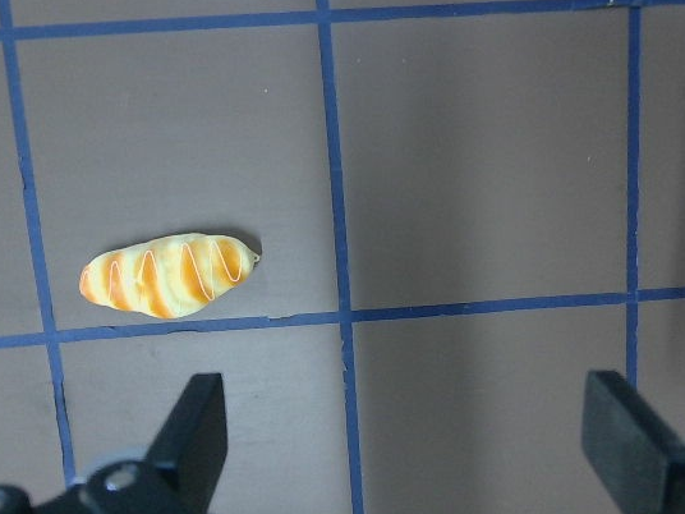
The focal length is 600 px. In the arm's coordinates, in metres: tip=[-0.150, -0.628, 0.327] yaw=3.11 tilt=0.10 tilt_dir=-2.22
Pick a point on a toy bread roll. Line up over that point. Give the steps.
Toy bread roll: pixel (168, 276)
Where the gripper would land: (363, 234)
Error right in the picture: about -0.147 m
Error up in the picture: about -0.024 m
Picture right, in the arm's axes = (cos(yaw), sin(yaw)) = (cos(3.11), sin(3.11)) = (-1.000, 0.032)
Picture up, in the arm's axes = (-sin(yaw), cos(yaw)) = (-0.032, -1.000)
Move = error right * picture right + error up * picture up = -0.147 * (-1.000, 0.032) + (-0.024) * (-0.032, -1.000) = (0.148, 0.019) m
Target = tip + move = (-0.150, -0.628) + (0.148, 0.019) = (-0.002, -0.609) m
Length of the move = sqrt(0.148^2 + 0.019^2) = 0.149 m
Lined up already (within 0.02 m)? 0.149 >= 0.02, so no
